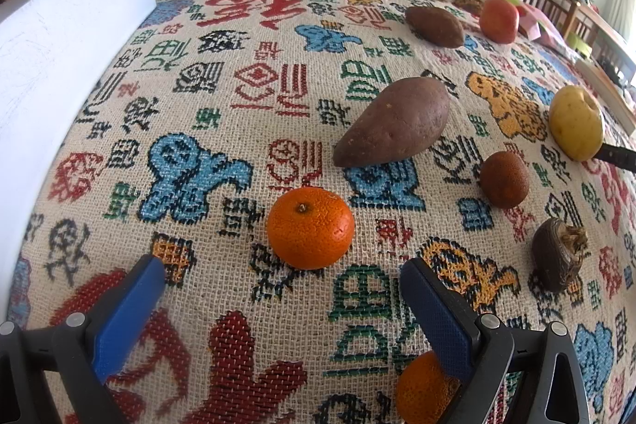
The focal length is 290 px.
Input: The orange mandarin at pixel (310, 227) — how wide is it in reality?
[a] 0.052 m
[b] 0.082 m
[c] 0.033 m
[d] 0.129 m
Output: c
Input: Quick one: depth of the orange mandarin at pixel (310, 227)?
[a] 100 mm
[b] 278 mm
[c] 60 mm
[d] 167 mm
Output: a
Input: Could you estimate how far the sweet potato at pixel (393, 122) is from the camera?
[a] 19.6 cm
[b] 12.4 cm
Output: b
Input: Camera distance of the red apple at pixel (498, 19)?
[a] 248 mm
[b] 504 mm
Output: a
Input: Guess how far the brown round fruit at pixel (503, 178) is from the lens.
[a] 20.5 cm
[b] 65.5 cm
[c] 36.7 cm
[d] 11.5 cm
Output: d
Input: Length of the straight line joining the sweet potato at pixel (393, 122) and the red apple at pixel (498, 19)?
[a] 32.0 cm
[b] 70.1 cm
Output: a
